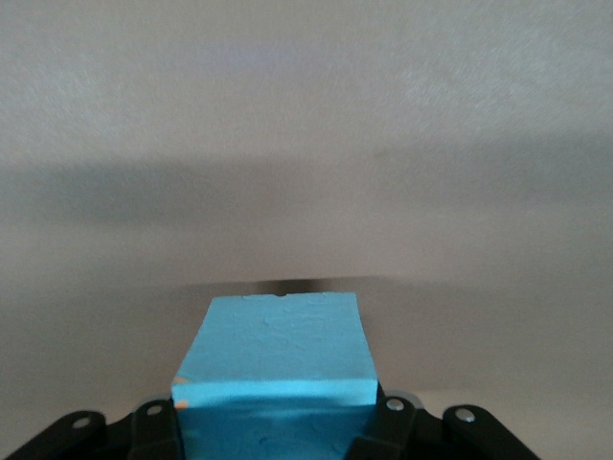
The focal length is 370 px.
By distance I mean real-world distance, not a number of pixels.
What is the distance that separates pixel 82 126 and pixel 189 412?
0.140 meters

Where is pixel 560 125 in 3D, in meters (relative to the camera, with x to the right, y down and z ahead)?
(0.117, -0.049, 0.171)

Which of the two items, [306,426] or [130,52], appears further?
[130,52]

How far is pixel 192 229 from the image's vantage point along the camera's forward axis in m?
0.185

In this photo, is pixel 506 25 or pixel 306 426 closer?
pixel 306 426

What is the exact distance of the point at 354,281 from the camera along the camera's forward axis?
0.627 feet

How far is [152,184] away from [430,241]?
14.0cm

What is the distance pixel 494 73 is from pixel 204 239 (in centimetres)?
15.7

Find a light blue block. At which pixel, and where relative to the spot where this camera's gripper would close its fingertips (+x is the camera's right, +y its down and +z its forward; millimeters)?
(276, 357), offset (0, -20, -46)

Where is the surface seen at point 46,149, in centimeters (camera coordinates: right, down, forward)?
(-12.6, -4.0, 17.6)

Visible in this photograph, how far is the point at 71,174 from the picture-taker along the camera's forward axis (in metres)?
0.179

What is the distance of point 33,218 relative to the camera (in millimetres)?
184

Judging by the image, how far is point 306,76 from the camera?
0.166 m

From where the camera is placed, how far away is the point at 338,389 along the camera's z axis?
10.8 centimetres

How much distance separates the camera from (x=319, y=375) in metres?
0.109

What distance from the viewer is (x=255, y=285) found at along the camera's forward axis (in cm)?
19.2

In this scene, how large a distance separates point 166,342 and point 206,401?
0.105 meters

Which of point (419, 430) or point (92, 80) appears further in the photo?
point (92, 80)
